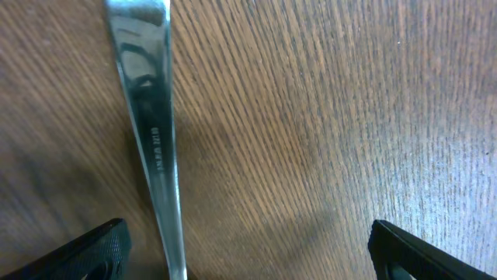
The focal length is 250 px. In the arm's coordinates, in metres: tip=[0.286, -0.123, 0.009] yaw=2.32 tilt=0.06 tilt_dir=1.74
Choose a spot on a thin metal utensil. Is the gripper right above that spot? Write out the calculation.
Thin metal utensil: at (138, 19)
Going straight down, the gripper lands at: (244, 198)
Error right in the image ≈ -0.032 m
Error up in the image ≈ 0.072 m
Image right, in the arm's axes = (cos(yaw), sin(yaw)) = (cos(2.32), sin(2.32)) = (-0.681, 0.732)
Image up, in the arm's axes = (-sin(yaw), cos(yaw)) = (-0.732, -0.681)
Move = error right × image right + error up × image up = -0.032 × (-0.681, 0.732) + 0.072 × (-0.732, -0.681) = (-0.031, -0.072) m
New position = tip + move = (0.286, -0.123) + (-0.031, -0.072) = (0.255, -0.195) m
Length of the move = √((-0.031)² + (-0.072)²) = 0.078 m
Lined up (within 0.02 m)? 0.078 ≥ 0.02, so no
